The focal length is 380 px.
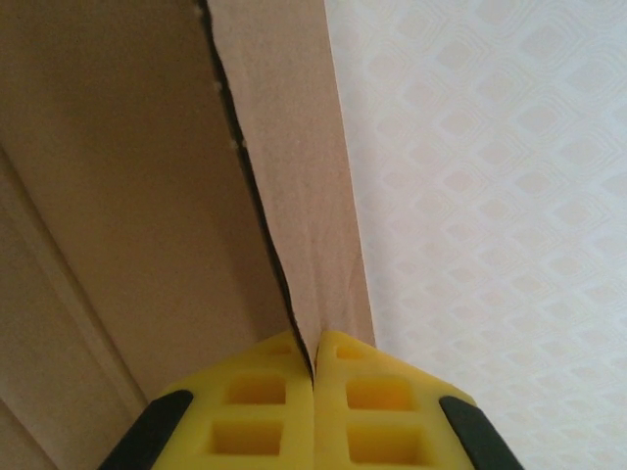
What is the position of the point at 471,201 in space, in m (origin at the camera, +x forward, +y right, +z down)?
(0.419, 0.175, -0.035)

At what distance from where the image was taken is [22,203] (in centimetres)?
17.7

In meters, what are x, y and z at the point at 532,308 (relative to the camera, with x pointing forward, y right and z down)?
(0.453, 0.262, 0.090)

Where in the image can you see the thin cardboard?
(294, 196)

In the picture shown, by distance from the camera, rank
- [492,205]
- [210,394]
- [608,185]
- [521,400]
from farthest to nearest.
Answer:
[521,400] → [492,205] → [608,185] → [210,394]

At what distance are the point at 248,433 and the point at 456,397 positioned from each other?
34 millimetres

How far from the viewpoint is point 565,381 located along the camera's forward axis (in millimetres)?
486

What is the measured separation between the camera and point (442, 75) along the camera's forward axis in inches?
14.43

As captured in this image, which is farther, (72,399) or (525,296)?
(525,296)

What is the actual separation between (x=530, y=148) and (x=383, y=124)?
0.485ft

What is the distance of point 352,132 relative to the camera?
0.45 m

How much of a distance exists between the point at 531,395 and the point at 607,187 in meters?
0.32

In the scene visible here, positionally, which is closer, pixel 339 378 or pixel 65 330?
pixel 339 378

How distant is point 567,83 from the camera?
0.32 m

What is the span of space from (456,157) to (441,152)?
1.6 centimetres

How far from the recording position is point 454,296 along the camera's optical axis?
0.50 meters

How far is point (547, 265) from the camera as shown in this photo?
41.5 cm

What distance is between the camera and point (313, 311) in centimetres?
8.5
